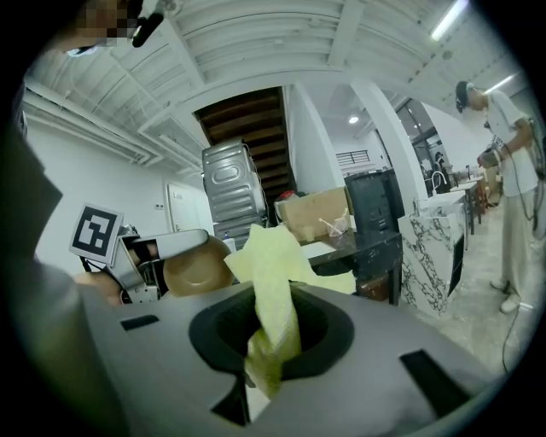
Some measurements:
**If you measured straight from the surface at (277, 276) to the bowl located at (198, 268) with a ruler, what would you get, in millimetres?**
172 millimeters

**Which is farther from the spot the photo was taken from, the surface at (264, 155) or the bowl located at (198, 268)?**
the surface at (264, 155)

**In terms of depth, which comes first from the camera: the surface at (278, 113) or the cloth located at (275, 298)?**
the cloth located at (275, 298)

**From this vantage point, how far off is the surface at (180, 132), in millimetres?**
1567 millimeters

